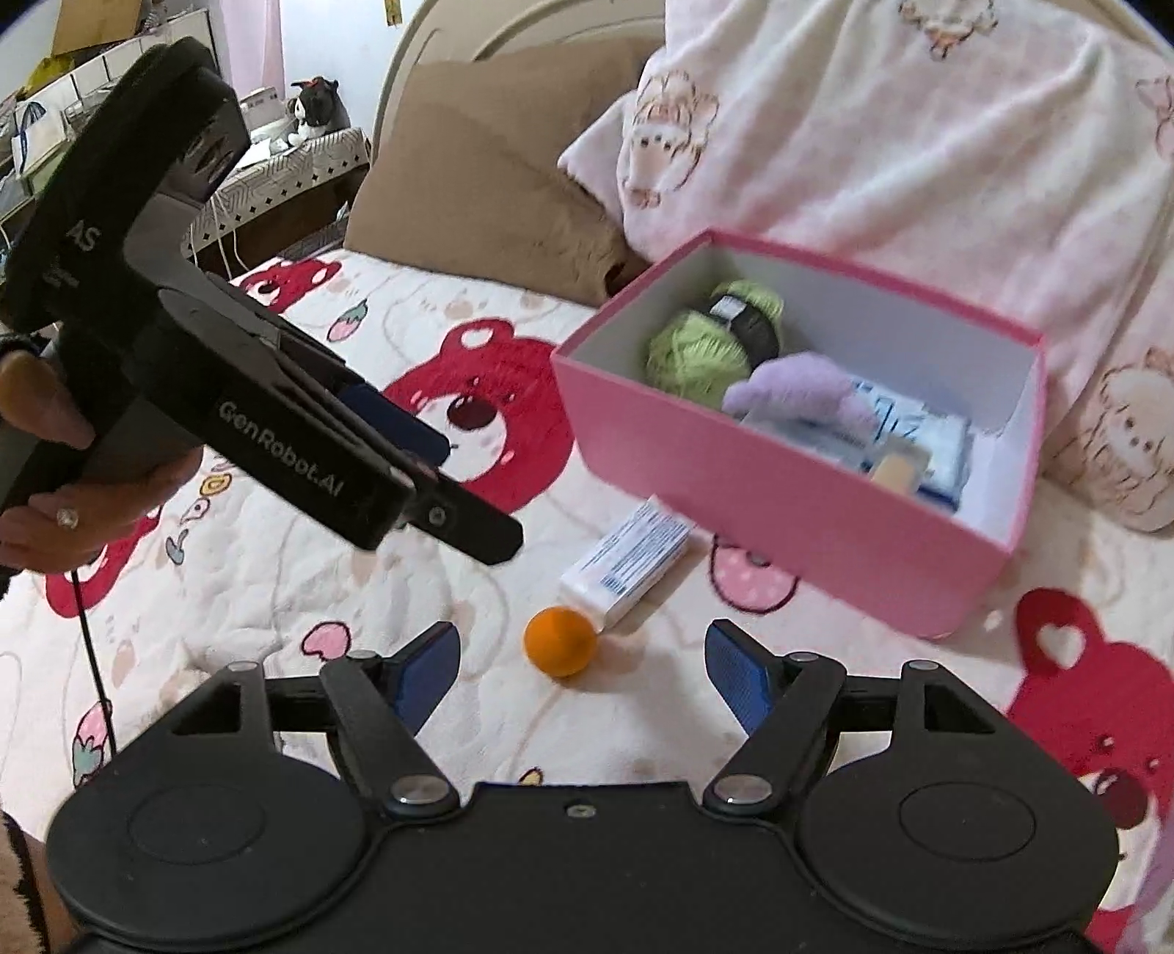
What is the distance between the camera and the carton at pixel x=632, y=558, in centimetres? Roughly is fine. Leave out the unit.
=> 32
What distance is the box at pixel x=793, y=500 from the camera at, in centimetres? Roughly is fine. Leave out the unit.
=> 27
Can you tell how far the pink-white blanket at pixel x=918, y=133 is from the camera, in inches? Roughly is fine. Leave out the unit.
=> 11
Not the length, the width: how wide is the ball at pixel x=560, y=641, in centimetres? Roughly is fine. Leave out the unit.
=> 4
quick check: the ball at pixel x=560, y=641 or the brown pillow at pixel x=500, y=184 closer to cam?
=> ball
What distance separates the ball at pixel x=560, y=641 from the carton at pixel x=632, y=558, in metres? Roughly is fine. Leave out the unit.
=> 0.07
